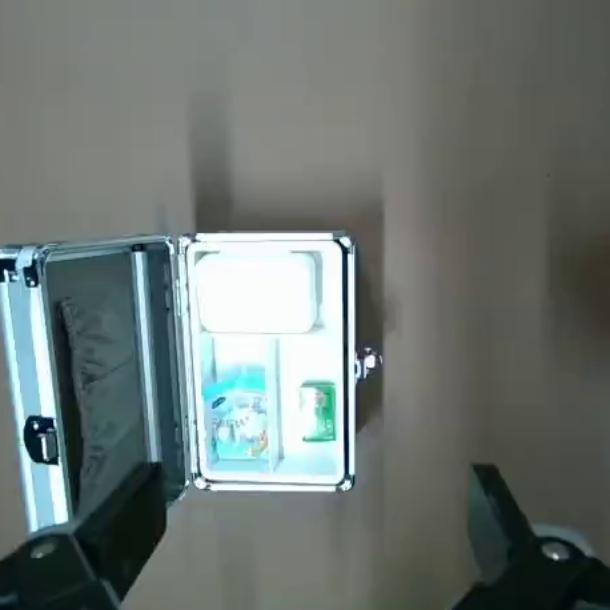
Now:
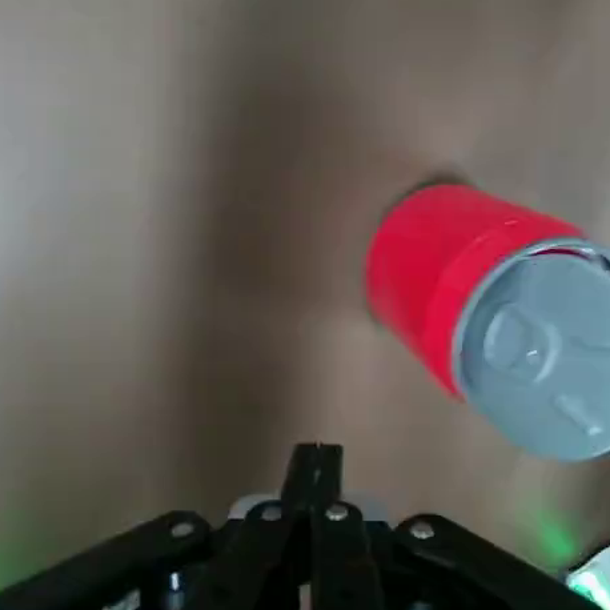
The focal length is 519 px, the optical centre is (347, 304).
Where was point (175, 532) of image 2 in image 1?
on the gripper
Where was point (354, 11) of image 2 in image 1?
out of view
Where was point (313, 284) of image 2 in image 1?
out of view
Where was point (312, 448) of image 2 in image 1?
on the gripper
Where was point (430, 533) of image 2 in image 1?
on the gripper
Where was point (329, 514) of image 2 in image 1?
on the gripper
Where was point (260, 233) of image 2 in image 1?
out of view
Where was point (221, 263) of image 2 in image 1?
[596, 362]
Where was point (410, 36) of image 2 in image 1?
out of view
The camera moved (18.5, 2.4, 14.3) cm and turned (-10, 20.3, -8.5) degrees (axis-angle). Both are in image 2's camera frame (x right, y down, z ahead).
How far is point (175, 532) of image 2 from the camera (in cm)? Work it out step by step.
Same point in image 1: it moves with the camera, so can't triangulate
Depth by eye ≈ 10.4 cm
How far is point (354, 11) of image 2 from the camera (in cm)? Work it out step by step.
Same point in image 1: out of view, so can't triangulate
Depth by eye ≈ 47.4 cm
